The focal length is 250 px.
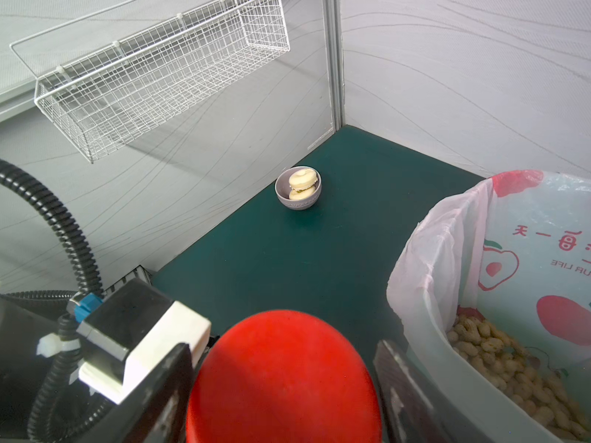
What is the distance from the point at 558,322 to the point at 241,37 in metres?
0.668

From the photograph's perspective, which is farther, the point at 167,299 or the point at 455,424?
the point at 167,299

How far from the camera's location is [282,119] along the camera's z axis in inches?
28.95

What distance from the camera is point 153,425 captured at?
71 millimetres

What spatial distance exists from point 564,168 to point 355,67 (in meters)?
0.517

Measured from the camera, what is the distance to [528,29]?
0.427 m

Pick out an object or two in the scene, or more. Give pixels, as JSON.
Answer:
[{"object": "wire basket", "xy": [162, 76]}]

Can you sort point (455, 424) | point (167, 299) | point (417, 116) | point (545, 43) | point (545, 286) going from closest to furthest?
point (455, 424) < point (167, 299) < point (545, 286) < point (545, 43) < point (417, 116)

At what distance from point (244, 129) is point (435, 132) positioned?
1.623ft

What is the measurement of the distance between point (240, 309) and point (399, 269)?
0.357 meters

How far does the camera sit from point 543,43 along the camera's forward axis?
424 millimetres

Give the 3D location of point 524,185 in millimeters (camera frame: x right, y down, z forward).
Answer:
(229, -34, 264)

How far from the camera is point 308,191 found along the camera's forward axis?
2.035ft

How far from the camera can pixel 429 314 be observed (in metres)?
0.197

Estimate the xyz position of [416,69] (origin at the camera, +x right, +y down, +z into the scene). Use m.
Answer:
(0.282, -0.335, 0.598)

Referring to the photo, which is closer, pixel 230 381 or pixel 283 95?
pixel 230 381

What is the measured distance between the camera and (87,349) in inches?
4.13

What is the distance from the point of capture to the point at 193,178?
0.628m
